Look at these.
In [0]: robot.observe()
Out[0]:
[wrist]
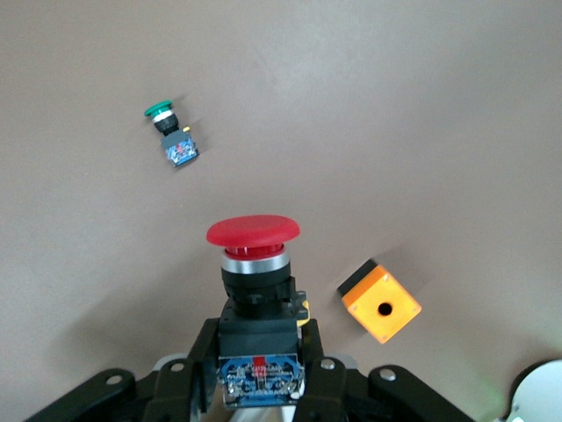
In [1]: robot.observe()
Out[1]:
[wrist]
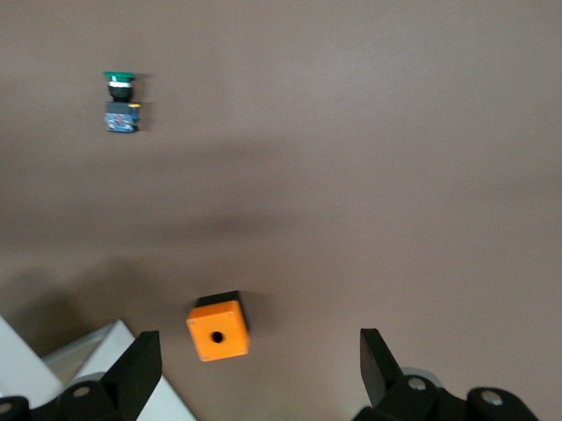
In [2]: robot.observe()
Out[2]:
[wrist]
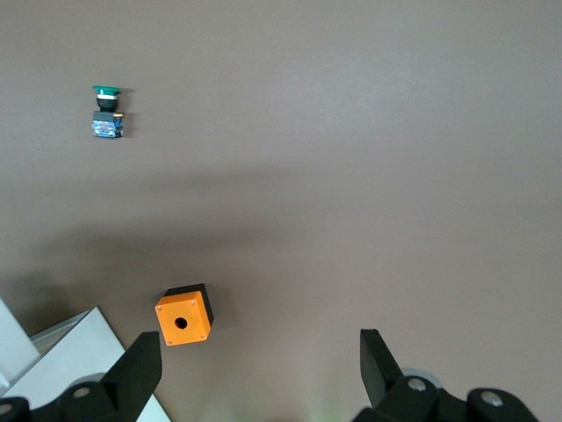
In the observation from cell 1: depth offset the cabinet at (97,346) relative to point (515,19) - 7 cm.
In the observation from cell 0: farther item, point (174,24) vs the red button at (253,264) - Point (174,24).
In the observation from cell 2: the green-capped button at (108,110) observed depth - 53 cm.
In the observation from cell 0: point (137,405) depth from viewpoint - 10 cm.
